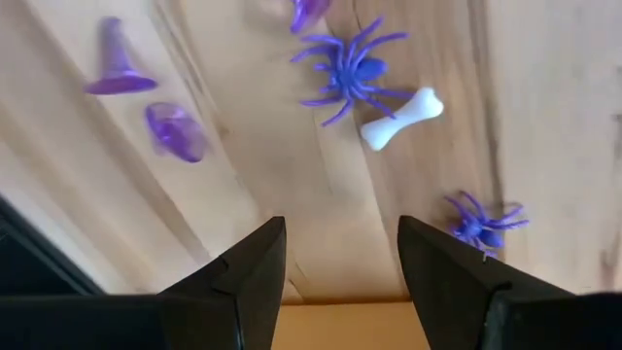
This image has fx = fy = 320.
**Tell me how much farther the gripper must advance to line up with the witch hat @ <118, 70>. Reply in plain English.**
The fingertips would come level with the witch hat @ <118, 70> after a forward move of 1.5 centimeters.

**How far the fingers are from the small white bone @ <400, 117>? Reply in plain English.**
The separation between the fingertips and the small white bone @ <400, 117> measures 4.1 centimeters.

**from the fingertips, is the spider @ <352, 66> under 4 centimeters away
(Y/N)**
N

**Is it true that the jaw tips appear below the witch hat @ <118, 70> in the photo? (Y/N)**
Y.

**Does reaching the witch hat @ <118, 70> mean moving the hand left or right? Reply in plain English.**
To grasp the witch hat @ <118, 70>, the jaws have to slide left.

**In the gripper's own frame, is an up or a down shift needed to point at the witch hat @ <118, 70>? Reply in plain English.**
For pointing at the witch hat @ <118, 70>, the required vertical shift in gripper coordinates is up.

